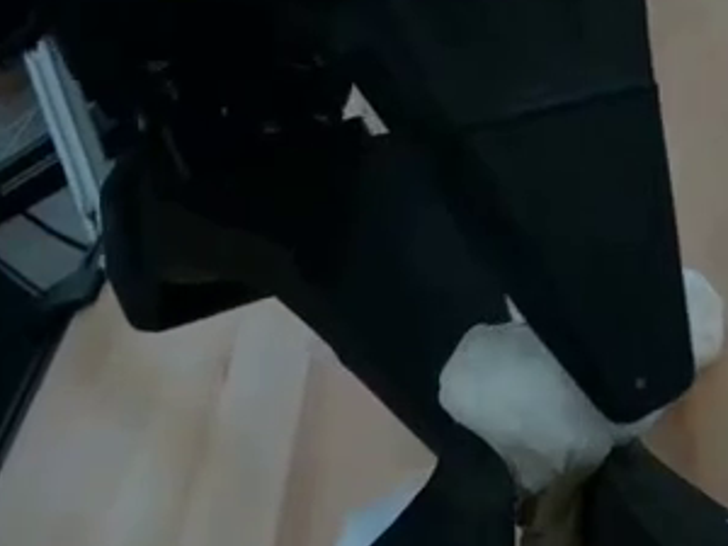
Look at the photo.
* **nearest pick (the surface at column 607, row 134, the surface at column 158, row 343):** surface at column 607, row 134
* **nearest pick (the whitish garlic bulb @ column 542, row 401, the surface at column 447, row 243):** whitish garlic bulb @ column 542, row 401
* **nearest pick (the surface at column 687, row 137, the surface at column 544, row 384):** surface at column 544, row 384
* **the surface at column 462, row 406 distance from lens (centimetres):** 9.9
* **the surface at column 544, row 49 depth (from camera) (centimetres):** 8.6
